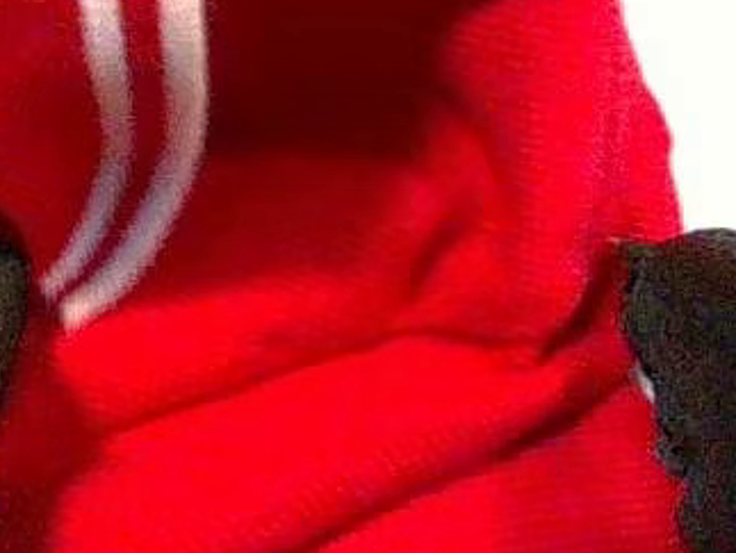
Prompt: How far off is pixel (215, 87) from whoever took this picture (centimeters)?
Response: 8.7

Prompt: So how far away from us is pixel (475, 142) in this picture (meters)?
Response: 0.098

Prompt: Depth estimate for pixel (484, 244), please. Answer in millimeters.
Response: 104

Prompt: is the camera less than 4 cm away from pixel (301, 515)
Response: no

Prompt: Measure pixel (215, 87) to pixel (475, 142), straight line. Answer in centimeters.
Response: 2.8

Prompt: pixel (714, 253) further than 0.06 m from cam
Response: yes

